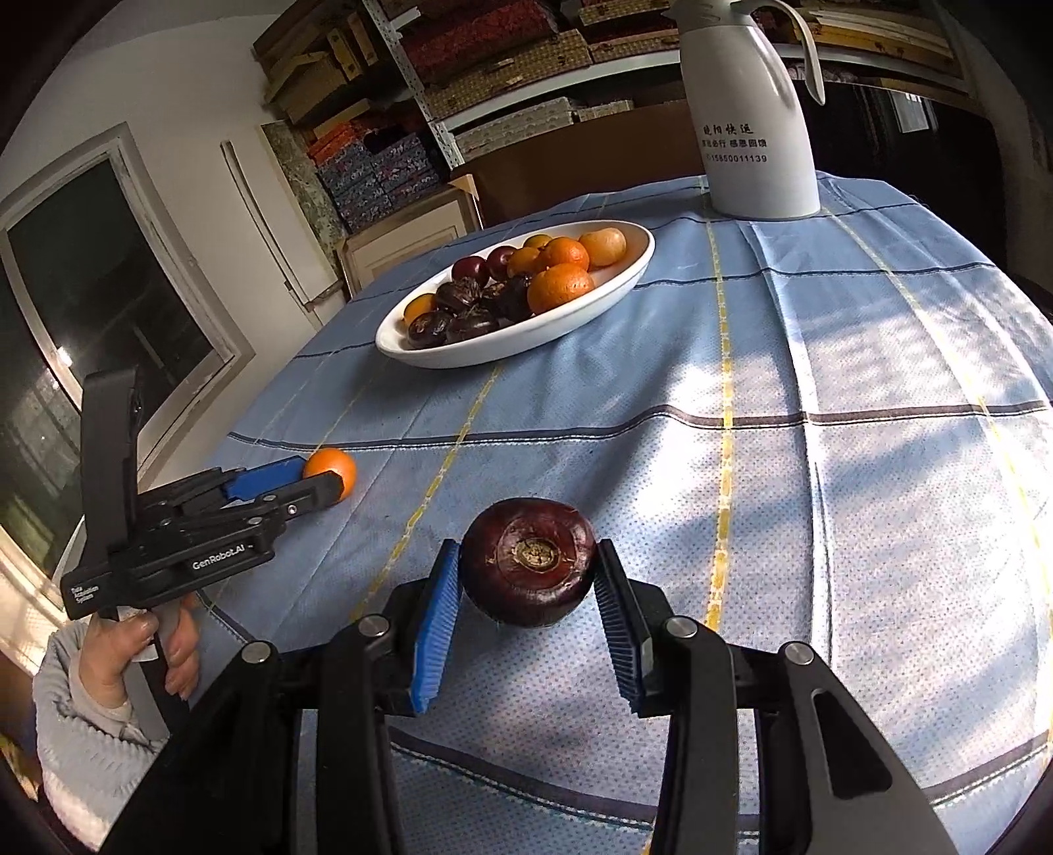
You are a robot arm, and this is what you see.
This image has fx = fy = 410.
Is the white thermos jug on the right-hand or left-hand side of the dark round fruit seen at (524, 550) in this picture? Right.
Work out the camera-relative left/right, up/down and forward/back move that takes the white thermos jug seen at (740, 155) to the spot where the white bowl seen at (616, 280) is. Left 0.163 m / down 0.196 m / back 0.055 m.
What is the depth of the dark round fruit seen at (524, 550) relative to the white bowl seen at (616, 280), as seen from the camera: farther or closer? Closer.
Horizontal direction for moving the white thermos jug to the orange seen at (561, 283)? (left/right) Left.
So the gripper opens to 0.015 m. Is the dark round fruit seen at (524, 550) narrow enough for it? Nope.
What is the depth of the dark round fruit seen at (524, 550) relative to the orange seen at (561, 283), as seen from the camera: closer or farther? Closer.
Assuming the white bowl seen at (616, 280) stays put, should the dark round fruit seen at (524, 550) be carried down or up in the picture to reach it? Up.
